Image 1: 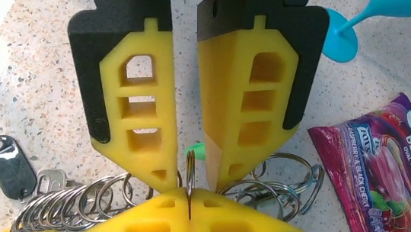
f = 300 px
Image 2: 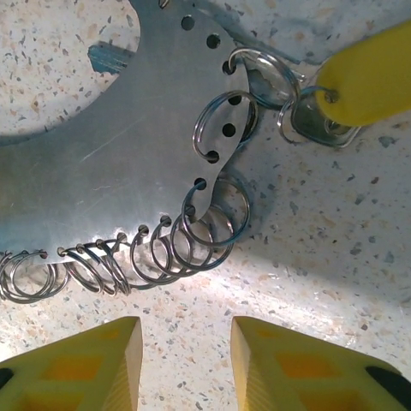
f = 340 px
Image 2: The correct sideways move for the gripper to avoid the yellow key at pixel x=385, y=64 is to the left.
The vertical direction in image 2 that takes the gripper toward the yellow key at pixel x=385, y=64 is up.
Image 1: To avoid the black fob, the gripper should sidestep right.
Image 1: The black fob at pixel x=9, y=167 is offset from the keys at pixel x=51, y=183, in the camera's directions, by 3 cm to the left, 1 cm up and 1 cm back.
